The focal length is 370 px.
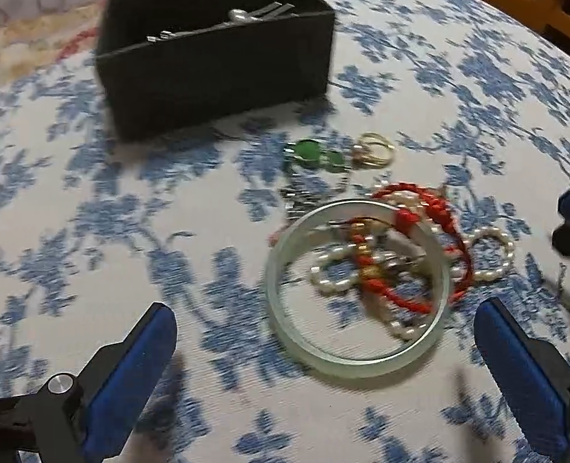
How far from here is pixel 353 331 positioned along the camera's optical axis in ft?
0.439

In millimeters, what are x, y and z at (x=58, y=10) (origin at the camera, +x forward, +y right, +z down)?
(1426, -1227, -1095)

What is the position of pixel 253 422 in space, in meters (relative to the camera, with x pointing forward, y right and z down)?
(0.115, -0.012, 0.065)

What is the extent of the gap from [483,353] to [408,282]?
0.160 feet

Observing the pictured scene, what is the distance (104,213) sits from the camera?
0.543 ft

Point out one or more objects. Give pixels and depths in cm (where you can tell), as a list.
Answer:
- pearl strand (491, 248)
- black box (215, 45): 16.4 cm
- pale green bangle (357, 281)
- red cord bracelet (435, 205)

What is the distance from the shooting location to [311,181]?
17.6 centimetres

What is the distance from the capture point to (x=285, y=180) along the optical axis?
0.177 m

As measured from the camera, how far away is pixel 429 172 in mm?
179

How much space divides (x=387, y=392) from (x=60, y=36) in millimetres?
1285

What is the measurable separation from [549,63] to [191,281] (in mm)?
361

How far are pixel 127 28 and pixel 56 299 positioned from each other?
20.6 cm

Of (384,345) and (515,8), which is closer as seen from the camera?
(384,345)

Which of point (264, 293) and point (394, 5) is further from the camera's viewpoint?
point (394, 5)

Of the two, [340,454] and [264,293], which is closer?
[340,454]

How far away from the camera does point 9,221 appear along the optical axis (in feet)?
0.534

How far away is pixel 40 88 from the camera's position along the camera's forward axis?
0.772 feet

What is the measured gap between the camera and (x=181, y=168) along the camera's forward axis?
0.595ft
